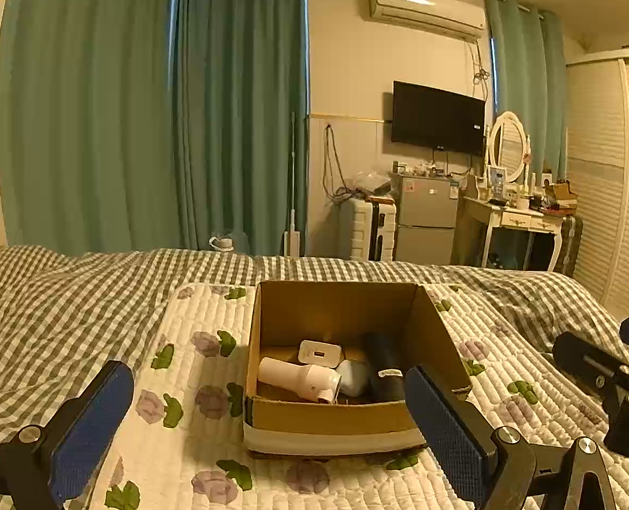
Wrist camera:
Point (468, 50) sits 200.3cm from the camera.
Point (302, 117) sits 213.4cm from the camera.
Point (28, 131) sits 69.7cm from the camera.
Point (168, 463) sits 24.0cm from the camera.
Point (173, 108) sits 198.0cm from the camera.
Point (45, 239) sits 86.4cm from the camera.
